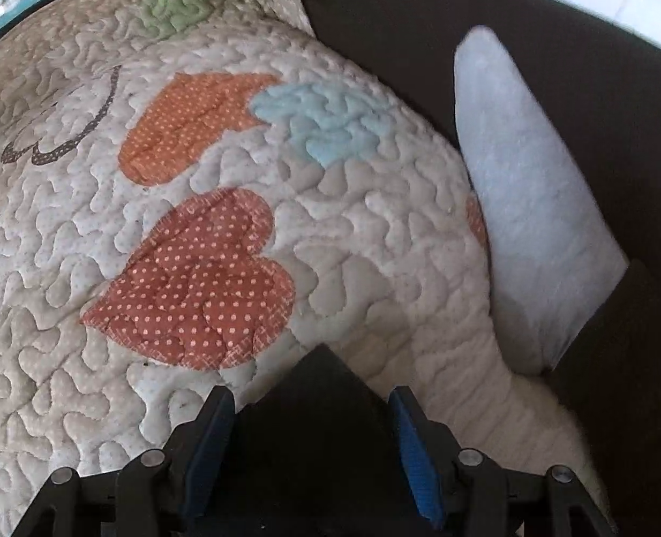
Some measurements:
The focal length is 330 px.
Operator: If you measured from the camera, would the point at (x=548, y=178) or the point at (x=264, y=455) be closer?
Robot: The point at (x=264, y=455)
Operator: If you measured from the camera, would the point at (x=360, y=426) or the quilt seen at (x=47, y=279) be closer?
Robot: The point at (x=360, y=426)
Operator: If you measured from the camera, would the point at (x=398, y=43) or the point at (x=142, y=111) be closer?
Robot: The point at (x=142, y=111)
Operator: Report the depth value at the point at (x=591, y=301). Answer in millimetres. Roughly is fine.
Robot: Around 130 mm
